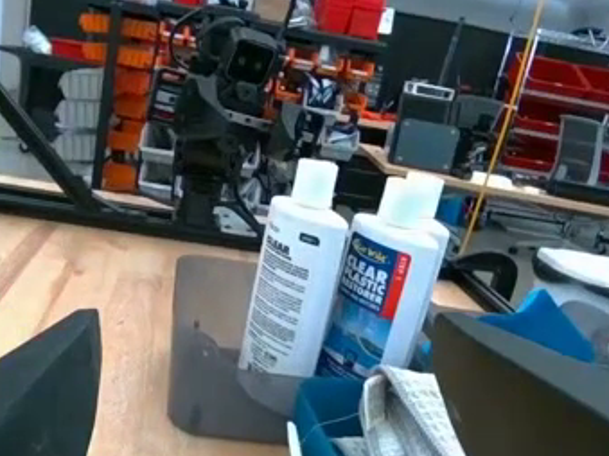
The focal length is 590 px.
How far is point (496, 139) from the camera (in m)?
2.50
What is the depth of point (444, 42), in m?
4.88
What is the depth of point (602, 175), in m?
4.05
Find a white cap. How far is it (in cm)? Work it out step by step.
Location: (315, 180)
Opposite edges: (309, 207), (318, 159)
Span in pixels = sqrt((318 - 309)^2 + (207 - 159)^2) = 49 px
Actual span ≈ 3.1 cm
Depth = focal length * actual span / span in pixels = 590 * 3.1 / 49 = 37.3 cm
